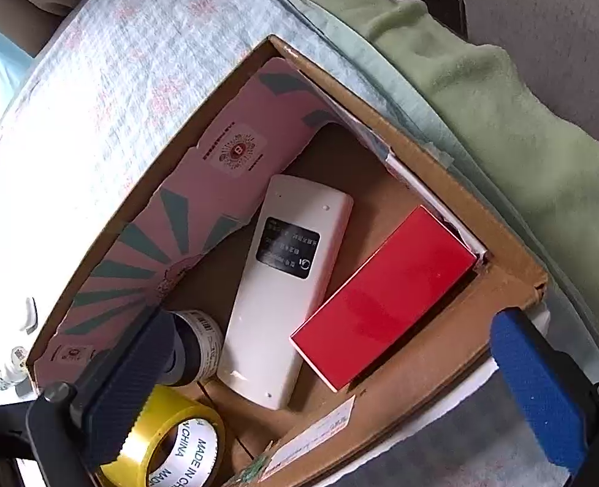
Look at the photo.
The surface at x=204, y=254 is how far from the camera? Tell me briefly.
Roughly 27.4 cm from the viewpoint.

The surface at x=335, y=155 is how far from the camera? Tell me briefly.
Roughly 24.4 cm from the viewpoint.

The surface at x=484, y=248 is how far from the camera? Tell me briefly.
Roughly 13.5 cm from the viewpoint.

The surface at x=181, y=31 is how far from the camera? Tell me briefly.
Roughly 34.2 cm from the viewpoint.

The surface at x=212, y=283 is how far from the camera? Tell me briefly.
Roughly 28.0 cm from the viewpoint.

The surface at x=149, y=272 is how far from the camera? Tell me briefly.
Roughly 25.3 cm from the viewpoint.

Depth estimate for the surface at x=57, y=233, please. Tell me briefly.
Approximately 39.1 cm.

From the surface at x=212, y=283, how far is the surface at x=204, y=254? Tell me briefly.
They're about 2.3 cm apart.

